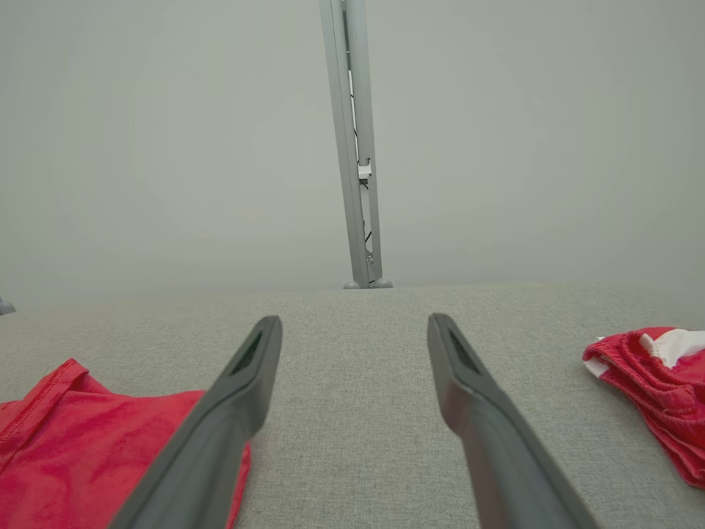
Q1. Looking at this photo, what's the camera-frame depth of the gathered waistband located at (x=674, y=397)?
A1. It's about 22.9 centimetres away.

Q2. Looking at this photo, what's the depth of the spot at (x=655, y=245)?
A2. It's about 72.0 centimetres away.

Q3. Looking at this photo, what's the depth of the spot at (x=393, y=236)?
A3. It's about 79.2 centimetres away.

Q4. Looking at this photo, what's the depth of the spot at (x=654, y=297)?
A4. It's about 43.0 centimetres away.

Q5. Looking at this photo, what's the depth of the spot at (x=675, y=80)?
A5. It's about 61.6 centimetres away.

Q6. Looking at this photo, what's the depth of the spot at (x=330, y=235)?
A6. It's about 80.0 centimetres away.

